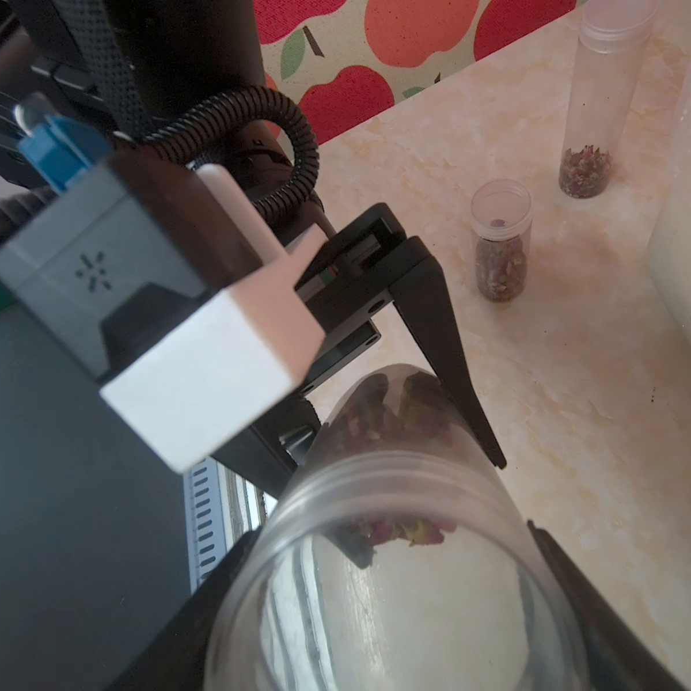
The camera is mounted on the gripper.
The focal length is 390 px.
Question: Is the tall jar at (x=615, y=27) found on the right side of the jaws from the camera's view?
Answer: Yes

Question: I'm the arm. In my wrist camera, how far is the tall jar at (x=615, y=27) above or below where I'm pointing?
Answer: 15.3 centimeters up

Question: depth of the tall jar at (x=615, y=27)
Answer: 30.4 centimeters

